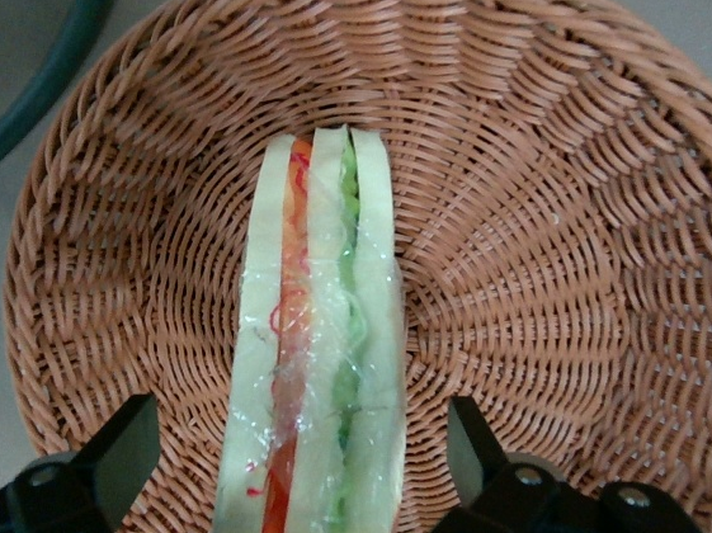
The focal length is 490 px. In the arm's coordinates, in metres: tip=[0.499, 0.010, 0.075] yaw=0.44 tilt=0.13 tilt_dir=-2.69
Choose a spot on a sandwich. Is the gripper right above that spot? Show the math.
Sandwich: pixel (316, 366)
Going straight down, the gripper lands at: (307, 402)
Offset right in the picture: about 0.008 m
Offset up in the picture: about 0.023 m
Picture right, in the arm's axes = (cos(yaw), sin(yaw)) = (cos(0.44), sin(0.44)) = (0.905, 0.426)
Picture up, in the arm's axes = (-sin(yaw), cos(yaw)) = (-0.426, 0.905)
Move = offset right * picture right + offset up * picture up = 0.008 * (0.905, 0.426) + 0.023 * (-0.426, 0.905) = (-0.003, 0.024) m
Target = tip + move = (0.499, 0.010) + (-0.003, 0.024) = (0.496, 0.034) m
Distance to move = sqrt((-0.003)^2 + 0.024^2) = 0.024 m
Lined up (within 0.02 m)? 0.024 >= 0.02, so no
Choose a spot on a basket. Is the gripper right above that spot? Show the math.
Basket: pixel (542, 188)
Going straight down, the gripper lands at: (307, 402)
Offset right in the picture: about 0.087 m
Offset up in the picture: about 0.069 m
Picture right, in the arm's axes = (cos(yaw), sin(yaw)) = (cos(0.44), sin(0.44)) = (0.905, 0.426)
Picture up, in the arm's axes = (-sin(yaw), cos(yaw)) = (-0.426, 0.905)
Move = offset right * picture right + offset up * picture up = 0.087 * (0.905, 0.426) + 0.069 * (-0.426, 0.905) = (0.049, 0.100) m
Target = tip + move = (0.499, 0.010) + (0.049, 0.100) = (0.548, 0.110) m
Distance to move = sqrt(0.049^2 + 0.100^2) = 0.111 m
Lined up (within 0.02 m)? 0.111 >= 0.02, so no
